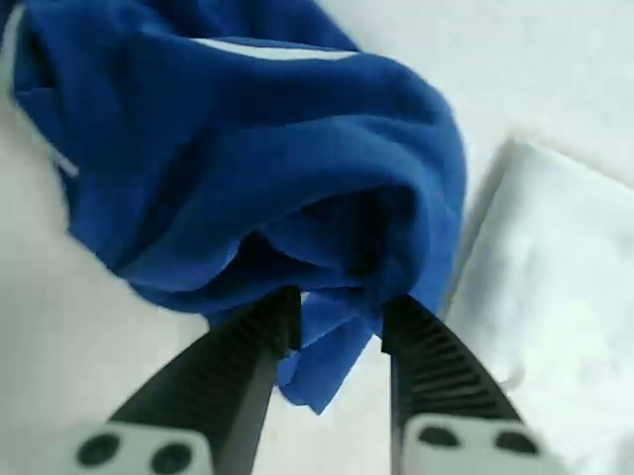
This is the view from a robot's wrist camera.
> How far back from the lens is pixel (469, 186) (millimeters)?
About 209mm.
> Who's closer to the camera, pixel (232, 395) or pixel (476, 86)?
The nearer one is pixel (232, 395).
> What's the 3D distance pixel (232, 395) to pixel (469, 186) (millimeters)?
Around 157mm.
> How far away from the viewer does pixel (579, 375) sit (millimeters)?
Maybe 215mm.
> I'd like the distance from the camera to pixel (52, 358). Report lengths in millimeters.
It's roughly 206mm from the lens.
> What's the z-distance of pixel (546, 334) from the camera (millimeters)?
That's 201mm.
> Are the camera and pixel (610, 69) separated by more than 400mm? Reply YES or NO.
NO
